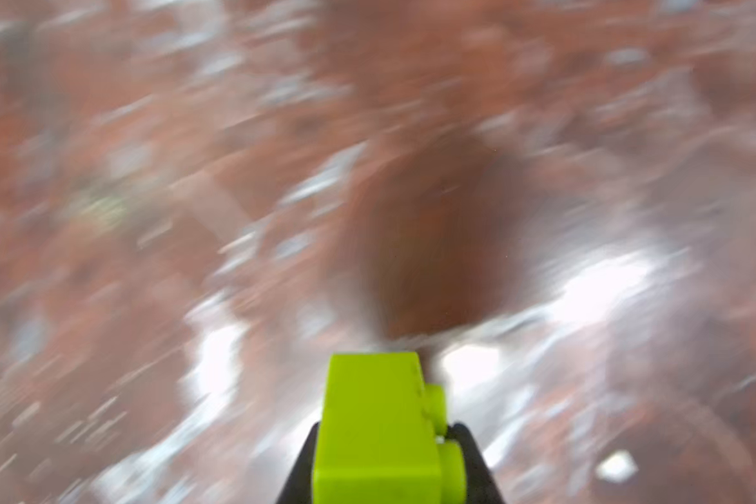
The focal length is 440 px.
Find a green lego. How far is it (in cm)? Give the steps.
Pixel: (388, 472)
Endpoints: (313, 465), (464, 465)
Size in the image = 464 − 313 = 151 px
Actual size ≈ 2.4 cm
Distance from the camera = focal length × actual size / size in the image = 440 × 2.4 / 151 = 7.0 cm
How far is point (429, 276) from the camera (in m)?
0.109
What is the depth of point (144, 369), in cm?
13.0
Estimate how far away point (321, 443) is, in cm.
7.2
